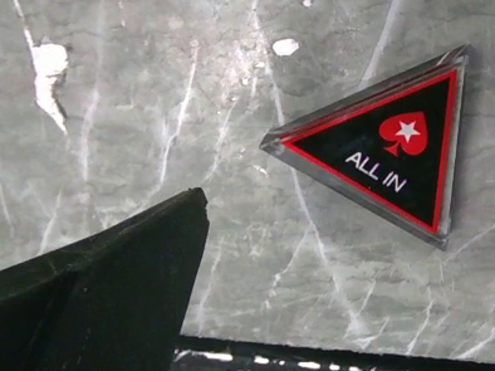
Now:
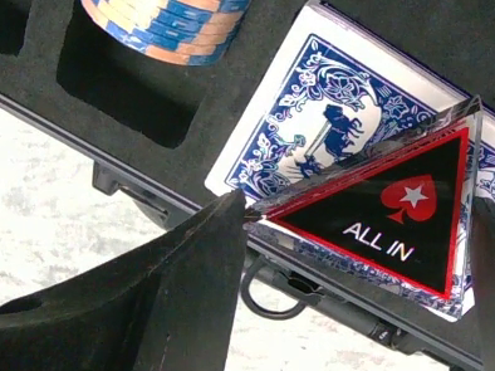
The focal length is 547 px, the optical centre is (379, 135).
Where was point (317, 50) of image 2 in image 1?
out of view
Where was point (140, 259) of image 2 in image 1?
on the gripper
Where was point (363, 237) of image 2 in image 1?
moved
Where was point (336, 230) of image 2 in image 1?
moved
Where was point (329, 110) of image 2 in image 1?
out of view
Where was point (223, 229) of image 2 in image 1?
on the gripper
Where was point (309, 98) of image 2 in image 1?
out of view
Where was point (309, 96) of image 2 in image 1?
out of view
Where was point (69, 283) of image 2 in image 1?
on the gripper
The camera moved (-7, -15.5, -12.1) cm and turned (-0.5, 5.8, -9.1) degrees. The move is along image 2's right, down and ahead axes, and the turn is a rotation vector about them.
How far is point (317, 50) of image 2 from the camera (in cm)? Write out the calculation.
Same point in image 1: out of view, so can't triangulate
Depth by eye ~ 13.5 cm
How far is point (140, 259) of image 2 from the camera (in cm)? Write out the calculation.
Same point in image 1: it moves with the camera, so can't triangulate
Depth by eye ~ 9.5 cm
